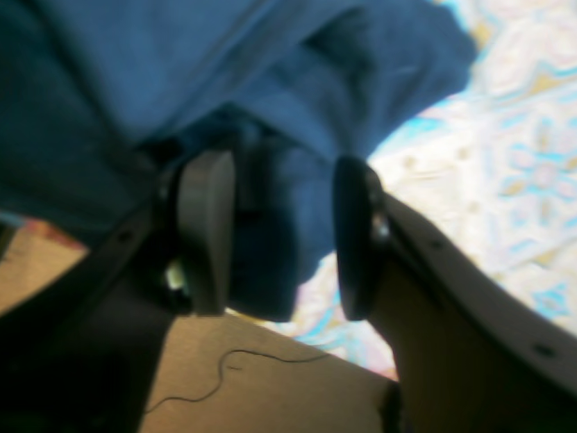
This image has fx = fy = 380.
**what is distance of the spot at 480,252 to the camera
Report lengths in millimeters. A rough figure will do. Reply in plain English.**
From where the picture was taken, the spot at 480,252 is about 239 millimetres away.

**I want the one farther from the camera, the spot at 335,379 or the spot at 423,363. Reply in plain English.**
As for the spot at 335,379 and the spot at 423,363, the farther away is the spot at 335,379.

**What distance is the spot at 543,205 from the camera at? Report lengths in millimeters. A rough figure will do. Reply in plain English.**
The distance from the camera to the spot at 543,205 is 244 millimetres.

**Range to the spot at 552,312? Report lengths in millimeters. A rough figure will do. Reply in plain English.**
As far as I can tell, the spot at 552,312 is 270 millimetres from the camera.

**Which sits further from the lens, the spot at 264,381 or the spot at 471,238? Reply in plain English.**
Seen from the camera, of the spot at 471,238 and the spot at 264,381 the further one is the spot at 264,381.

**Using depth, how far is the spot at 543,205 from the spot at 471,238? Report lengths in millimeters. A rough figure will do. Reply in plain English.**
The Euclidean distance from the spot at 543,205 to the spot at 471,238 measures 54 millimetres.

